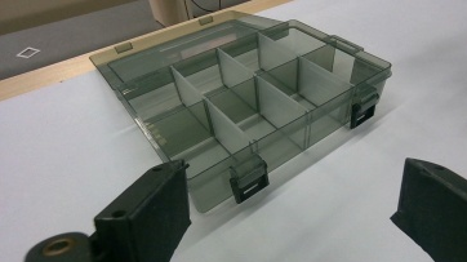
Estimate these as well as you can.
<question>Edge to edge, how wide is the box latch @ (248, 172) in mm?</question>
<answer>26</answer>
